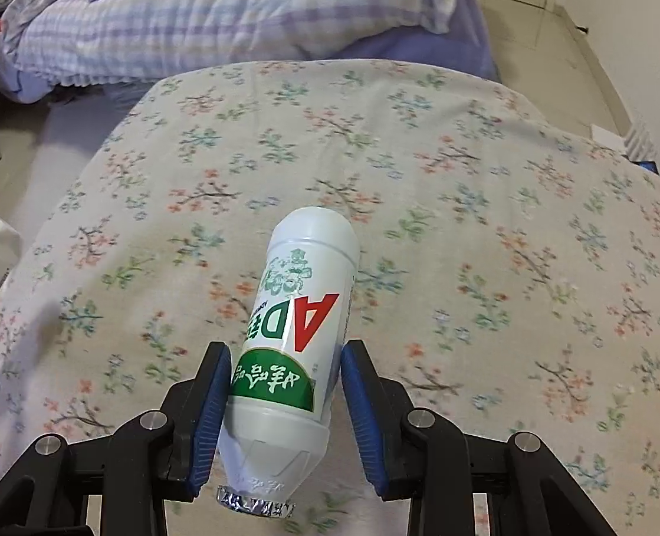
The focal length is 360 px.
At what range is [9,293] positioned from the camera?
0.236 meters

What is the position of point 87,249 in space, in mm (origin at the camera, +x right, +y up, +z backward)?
(-200, 14, -253)

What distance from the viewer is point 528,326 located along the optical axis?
22.3 centimetres

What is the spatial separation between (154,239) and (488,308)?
24.9cm

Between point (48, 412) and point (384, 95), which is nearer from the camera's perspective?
point (48, 412)

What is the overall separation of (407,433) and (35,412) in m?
0.253

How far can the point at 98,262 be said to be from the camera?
0.810 feet

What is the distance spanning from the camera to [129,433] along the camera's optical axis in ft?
0.215

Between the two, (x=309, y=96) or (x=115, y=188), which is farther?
(x=309, y=96)

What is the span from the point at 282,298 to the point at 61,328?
21.0 centimetres

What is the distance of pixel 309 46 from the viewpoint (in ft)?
1.306

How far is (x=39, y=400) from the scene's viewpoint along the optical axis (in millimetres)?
184

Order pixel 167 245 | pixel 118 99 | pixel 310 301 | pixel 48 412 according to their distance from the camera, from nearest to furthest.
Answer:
pixel 310 301 → pixel 48 412 → pixel 167 245 → pixel 118 99

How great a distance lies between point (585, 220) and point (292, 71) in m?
0.333

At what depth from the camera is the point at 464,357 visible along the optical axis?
21.1 cm

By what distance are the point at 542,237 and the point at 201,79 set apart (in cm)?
40.2

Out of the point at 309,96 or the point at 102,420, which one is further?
the point at 309,96

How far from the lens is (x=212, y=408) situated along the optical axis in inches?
3.34

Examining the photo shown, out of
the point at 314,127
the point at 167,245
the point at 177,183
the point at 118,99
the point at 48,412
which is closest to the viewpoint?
the point at 48,412

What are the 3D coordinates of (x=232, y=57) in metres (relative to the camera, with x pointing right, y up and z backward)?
(-0.132, 0.300, -0.441)

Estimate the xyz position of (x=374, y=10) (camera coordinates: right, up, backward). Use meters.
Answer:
(0.058, 0.283, -0.329)

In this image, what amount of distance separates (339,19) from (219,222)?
282 mm

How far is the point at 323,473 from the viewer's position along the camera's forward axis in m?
0.175
